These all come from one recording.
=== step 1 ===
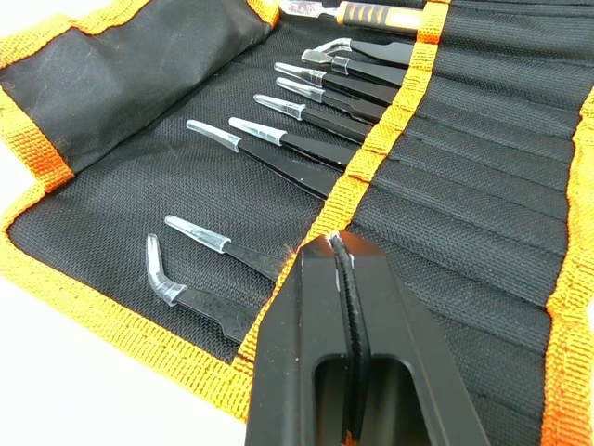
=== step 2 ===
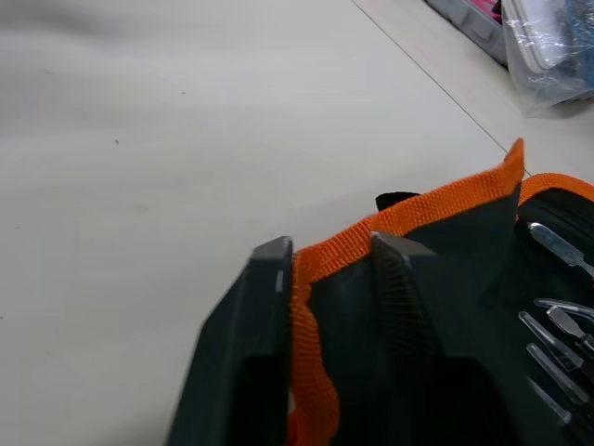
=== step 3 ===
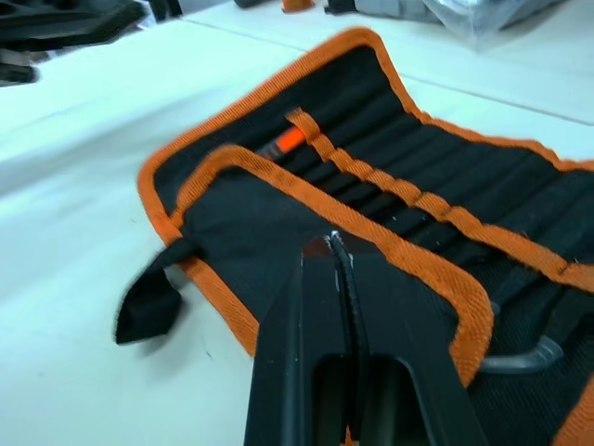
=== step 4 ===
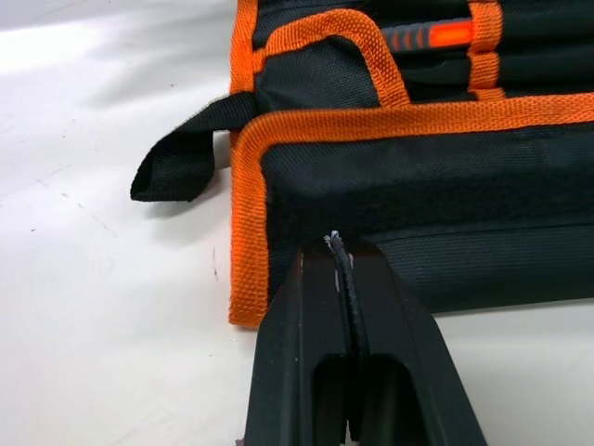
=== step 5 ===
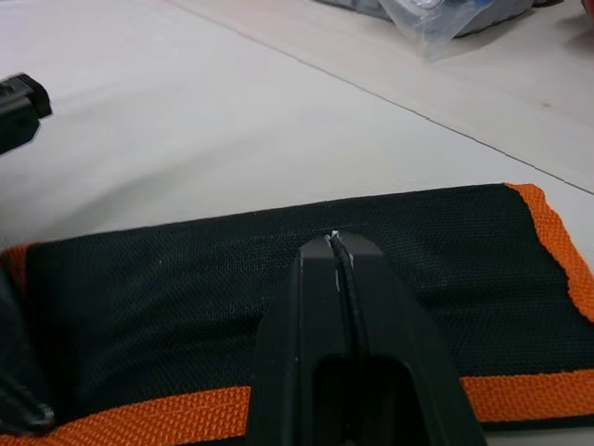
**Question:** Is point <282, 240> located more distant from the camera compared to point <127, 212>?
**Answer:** No

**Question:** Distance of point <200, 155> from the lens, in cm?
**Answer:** About 17.5 cm

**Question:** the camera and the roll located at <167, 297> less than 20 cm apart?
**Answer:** Yes

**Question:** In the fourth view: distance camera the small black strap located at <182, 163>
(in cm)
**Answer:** About 12.0 cm

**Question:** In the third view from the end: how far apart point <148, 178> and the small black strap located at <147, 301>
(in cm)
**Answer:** About 8.3 cm

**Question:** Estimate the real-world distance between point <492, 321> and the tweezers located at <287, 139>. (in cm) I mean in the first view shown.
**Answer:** About 9.0 cm

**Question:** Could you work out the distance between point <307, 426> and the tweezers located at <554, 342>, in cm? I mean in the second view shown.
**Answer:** About 10.7 cm

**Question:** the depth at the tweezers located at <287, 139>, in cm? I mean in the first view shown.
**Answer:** About 13.8 cm

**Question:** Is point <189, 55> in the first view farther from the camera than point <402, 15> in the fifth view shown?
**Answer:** No

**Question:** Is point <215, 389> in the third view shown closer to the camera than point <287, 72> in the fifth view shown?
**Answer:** Yes

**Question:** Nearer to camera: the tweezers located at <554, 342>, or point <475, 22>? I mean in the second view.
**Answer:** The tweezers located at <554, 342>

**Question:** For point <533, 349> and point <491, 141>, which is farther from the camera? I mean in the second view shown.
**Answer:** Point <491, 141>

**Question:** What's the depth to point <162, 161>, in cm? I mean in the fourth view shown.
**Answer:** About 11.7 cm

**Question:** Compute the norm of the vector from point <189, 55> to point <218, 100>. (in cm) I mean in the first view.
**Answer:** About 2.2 cm

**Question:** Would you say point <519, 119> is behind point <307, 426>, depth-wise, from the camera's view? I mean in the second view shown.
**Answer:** Yes

